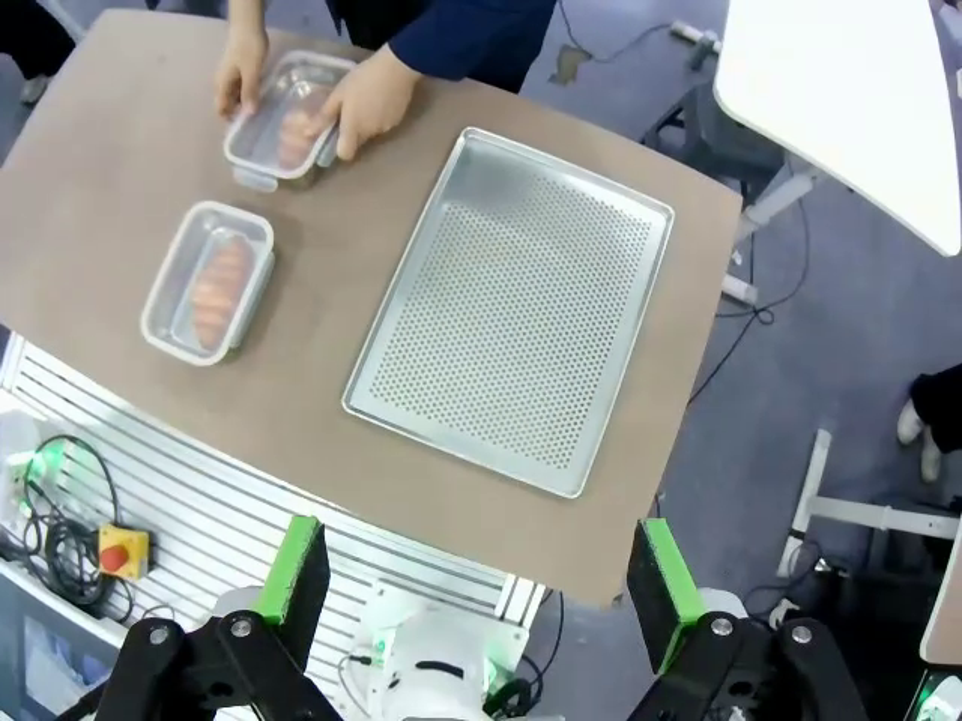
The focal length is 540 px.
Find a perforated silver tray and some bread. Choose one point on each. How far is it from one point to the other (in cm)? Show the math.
Perforated silver tray: pixel (496, 353), depth ≈ 66.0 cm
Bread: pixel (218, 286), depth ≈ 62.1 cm
Offset in the image plane ≈ 35.8 cm
Depth offset = 66.0 - 62.1 = 3.9 cm
Total distance = √(offset in the image plane² + depth offset²) = √(35.8² + 3.9²) = 36.0 cm
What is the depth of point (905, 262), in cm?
172.2
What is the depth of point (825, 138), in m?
0.738
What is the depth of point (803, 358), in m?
1.645
